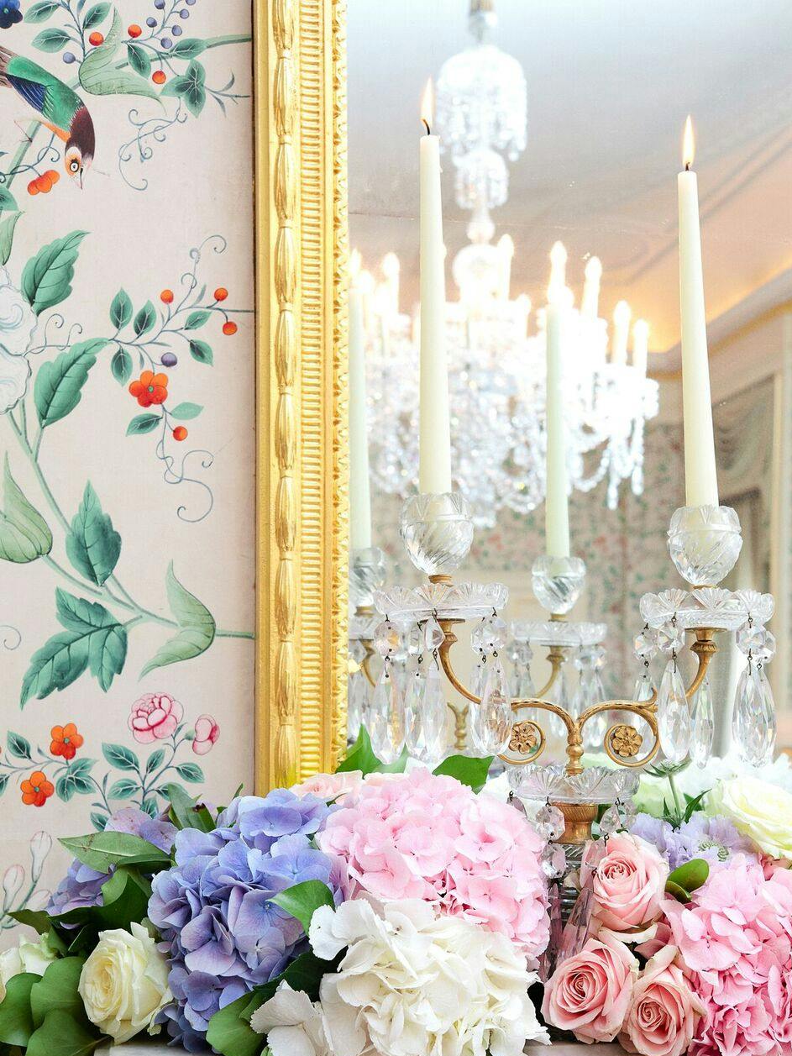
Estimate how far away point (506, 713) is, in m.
0.760
